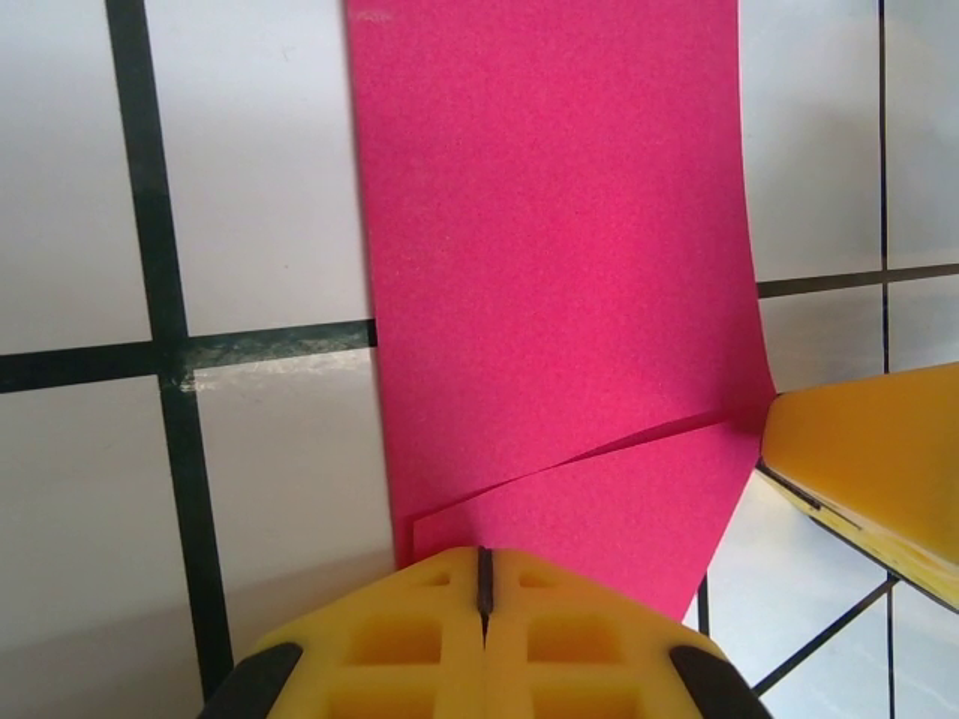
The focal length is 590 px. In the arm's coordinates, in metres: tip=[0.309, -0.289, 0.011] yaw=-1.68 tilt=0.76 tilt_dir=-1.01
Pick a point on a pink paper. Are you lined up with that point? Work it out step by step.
Pink paper: at (550, 153)
Going straight down, the gripper lands at: (473, 572)
Offset right in the picture ~ 0.014 m
Offset up in the picture ~ 0.070 m
Picture right, in the arm's axes = (cos(yaw), sin(yaw)) = (cos(-1.68), sin(-1.68)) = (-0.109, -0.994)
Picture up, in the arm's axes = (-sin(yaw), cos(yaw)) = (0.994, -0.109)
Move = offset right * picture right + offset up * picture up = 0.014 * (-0.109, -0.994) + 0.070 * (0.994, -0.109) = (0.068, -0.022) m
New position = tip + move = (0.309, -0.289) + (0.068, -0.022) = (0.377, -0.311) m
Distance to move = sqrt(0.068**2 + (-0.022)**2) = 0.071 m
Lined up (within 0.02 m)? 0.071 >= 0.02, so no
